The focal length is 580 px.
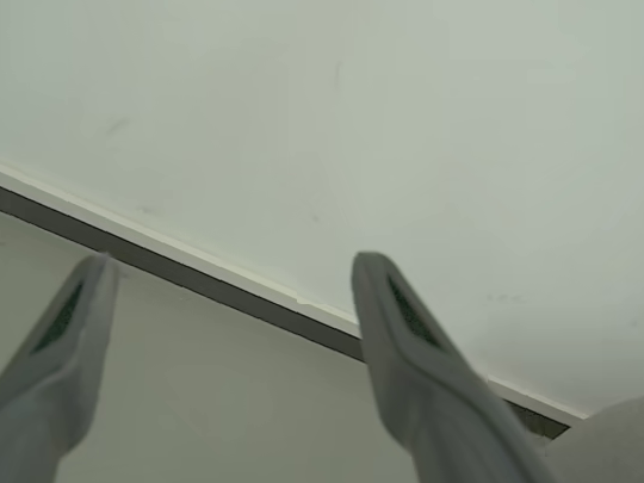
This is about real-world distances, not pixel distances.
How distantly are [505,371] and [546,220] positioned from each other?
27.1cm

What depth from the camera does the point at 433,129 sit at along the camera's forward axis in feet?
2.288

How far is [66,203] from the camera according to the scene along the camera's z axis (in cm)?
72.5

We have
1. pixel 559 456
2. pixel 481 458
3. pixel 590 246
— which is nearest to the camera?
pixel 481 458

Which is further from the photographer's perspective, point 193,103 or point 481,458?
point 193,103

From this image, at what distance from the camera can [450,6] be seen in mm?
617

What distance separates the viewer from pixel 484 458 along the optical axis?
2.86 inches

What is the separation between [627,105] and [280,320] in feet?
1.648

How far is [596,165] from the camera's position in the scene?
730 mm

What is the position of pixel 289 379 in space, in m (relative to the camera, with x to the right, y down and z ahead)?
(-0.046, 0.189, 0.805)

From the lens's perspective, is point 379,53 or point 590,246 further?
point 590,246

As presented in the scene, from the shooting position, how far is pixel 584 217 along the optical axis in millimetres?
772

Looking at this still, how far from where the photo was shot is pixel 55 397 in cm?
7.6

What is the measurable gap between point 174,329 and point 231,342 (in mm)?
84

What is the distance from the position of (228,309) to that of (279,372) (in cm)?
11.6

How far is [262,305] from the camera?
840 millimetres

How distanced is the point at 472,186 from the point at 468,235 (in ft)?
0.238

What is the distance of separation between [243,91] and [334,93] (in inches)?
4.05

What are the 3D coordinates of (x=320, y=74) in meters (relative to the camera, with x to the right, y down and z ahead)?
(-0.002, -0.187, 0.653)

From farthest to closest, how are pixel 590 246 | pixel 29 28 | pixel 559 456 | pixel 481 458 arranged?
pixel 590 246 > pixel 559 456 > pixel 29 28 > pixel 481 458

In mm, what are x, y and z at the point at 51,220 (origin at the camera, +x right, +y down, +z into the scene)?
(-364, -29, 742)

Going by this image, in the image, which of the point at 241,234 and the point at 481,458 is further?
the point at 241,234

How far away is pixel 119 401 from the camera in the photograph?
0.635 metres
